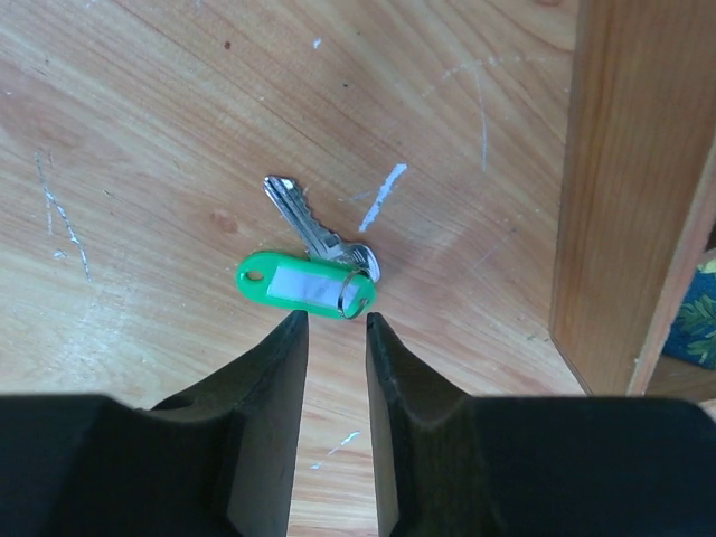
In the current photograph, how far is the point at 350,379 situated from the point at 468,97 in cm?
12.5

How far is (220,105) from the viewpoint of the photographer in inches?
4.22

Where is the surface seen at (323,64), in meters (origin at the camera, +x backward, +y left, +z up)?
(-0.105, 0.007, 0.049)

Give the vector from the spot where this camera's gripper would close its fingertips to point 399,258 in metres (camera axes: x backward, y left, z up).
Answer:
(-0.001, -0.022, 0.022)

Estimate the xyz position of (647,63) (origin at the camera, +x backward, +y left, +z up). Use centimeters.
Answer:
(-9.2, -6.2, 4.3)

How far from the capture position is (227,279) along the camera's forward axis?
5.63 inches

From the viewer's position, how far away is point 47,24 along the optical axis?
90mm

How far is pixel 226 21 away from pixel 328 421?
17.4 centimetres

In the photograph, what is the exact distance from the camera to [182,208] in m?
0.124

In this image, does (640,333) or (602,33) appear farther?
(640,333)

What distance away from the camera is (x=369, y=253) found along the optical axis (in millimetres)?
145

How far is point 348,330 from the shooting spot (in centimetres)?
17.0

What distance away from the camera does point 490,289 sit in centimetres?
16.9

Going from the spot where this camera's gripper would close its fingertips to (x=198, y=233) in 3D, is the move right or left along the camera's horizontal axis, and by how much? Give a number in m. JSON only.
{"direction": "left", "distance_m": 0.040}

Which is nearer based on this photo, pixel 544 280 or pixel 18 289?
pixel 18 289

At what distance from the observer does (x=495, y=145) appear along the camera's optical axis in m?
0.128

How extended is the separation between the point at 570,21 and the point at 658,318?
0.080 m

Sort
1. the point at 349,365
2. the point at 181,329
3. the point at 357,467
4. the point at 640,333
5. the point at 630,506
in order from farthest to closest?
the point at 357,467 > the point at 349,365 > the point at 181,329 > the point at 640,333 > the point at 630,506

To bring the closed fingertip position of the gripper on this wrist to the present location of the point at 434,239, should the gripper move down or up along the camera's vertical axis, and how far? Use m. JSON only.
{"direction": "up", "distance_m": 0.028}

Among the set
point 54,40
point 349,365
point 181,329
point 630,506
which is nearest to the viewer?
point 630,506

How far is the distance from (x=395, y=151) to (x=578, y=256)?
0.074 m

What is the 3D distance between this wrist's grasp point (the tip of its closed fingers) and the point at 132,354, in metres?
0.076

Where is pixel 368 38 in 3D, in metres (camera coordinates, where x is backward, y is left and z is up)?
(-0.103, -0.003, 0.054)

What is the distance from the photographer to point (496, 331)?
18.7 centimetres

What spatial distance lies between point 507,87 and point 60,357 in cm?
17.0

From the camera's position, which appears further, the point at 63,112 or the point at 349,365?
the point at 349,365

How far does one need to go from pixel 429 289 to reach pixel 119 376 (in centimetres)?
12.2
